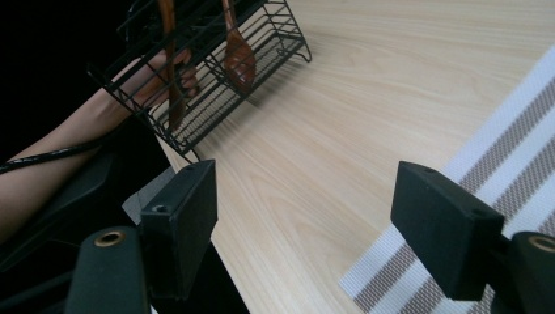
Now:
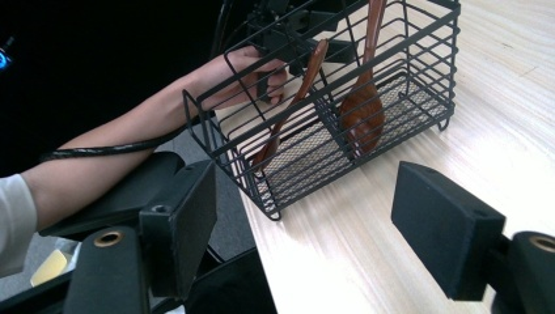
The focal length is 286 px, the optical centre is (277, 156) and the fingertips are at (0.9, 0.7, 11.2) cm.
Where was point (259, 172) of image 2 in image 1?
[174, 131]
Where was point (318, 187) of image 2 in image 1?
[218, 122]
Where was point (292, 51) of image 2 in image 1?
[184, 36]
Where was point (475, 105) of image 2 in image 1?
[328, 39]
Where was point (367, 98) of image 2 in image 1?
[237, 44]
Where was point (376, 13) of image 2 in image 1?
out of view
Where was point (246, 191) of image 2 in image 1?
[164, 140]
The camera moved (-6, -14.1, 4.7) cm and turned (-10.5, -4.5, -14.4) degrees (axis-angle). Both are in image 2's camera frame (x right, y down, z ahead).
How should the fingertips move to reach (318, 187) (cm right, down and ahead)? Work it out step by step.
In image 1: (218, 122)
Lens distortion: small
Corrected for the turn = (218, 122) rotated by (10.5, 4.5, 14.4) degrees = (256, 57)
Disparity in y = 57 - 187 = -130 px
Pixels from centre = 57 - 156 = -99 px
Depth = (focal length × move down - pixels from centre × move ahead) / disparity = (286 × (-14.1) - (-99) × 4.7) / (-130) = (-4032.6 - (-465.3)) / (-130) = -3567.3 / (-130) = 27.4 cm
Right of the camera = (x - centre x) × depth / focal length = (318 - 277) × 27.4 / 286 = 3.9 cm
Down from the camera = (y - centre y) × depth / focal length = (187 - 156) × 27.4 / 286 = 3.0 cm
Offset = (right, down, depth) - fingertips = (3.9, 3.0, 27.4) - (0.9, 0.7, 11.2) = (3.0, 2.3, 16.2) cm
Is that point where the fingertips would close? no
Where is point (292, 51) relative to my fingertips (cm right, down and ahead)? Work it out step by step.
In image 1: (184, 36)
Lens distortion: small
Corrected for the turn = (184, 36) rotated by (10.5, 4.5, 14.4) degrees = (242, -47)
Disparity in y = -47 - 51 = -98 px
Pixels from centre = -47 - 156 = -203 px
Depth = (focal length × move down - pixels from centre × move ahead) / disparity = (286 × (-14.1) - (-203) × 4.7) / (-98) = (-4032.6 - (-954.1)) / (-98) = -3078.5 / (-98) = 31.4 cm
Right of the camera = (x - centre x) × depth / focal length = (292 - 277) × 31.4 / 286 = 1.6 cm
Down from the camera = (y - centre y) × depth / focal length = (51 - 156) × 31.4 / 286 = -11.5 cm
Offset = (right, down, depth) - fingertips = (1.6, -11.5, 31.4) - (0.9, 0.7, 11.2) = (0.7, -12.2, 20.2) cm
Is that point where the fingertips would close? no
